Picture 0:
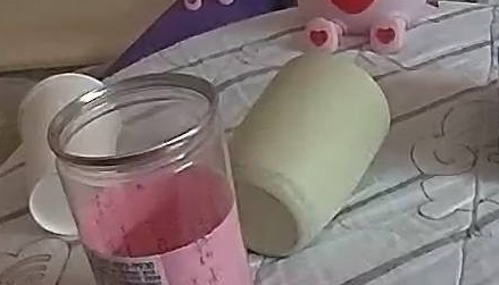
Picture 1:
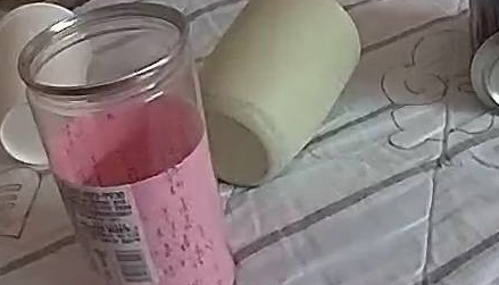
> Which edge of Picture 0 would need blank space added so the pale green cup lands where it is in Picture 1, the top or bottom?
bottom
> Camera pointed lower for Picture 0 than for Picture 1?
no
